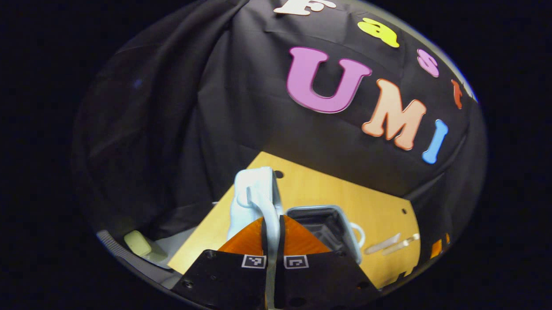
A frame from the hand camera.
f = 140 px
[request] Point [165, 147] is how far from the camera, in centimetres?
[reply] 54.0 cm
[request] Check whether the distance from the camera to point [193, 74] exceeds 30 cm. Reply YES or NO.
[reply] YES
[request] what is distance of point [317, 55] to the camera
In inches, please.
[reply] 16.1 in
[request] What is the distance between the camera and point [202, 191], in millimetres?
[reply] 923 mm
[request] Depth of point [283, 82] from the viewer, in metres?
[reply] 0.526 m
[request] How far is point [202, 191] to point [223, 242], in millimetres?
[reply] 736 mm
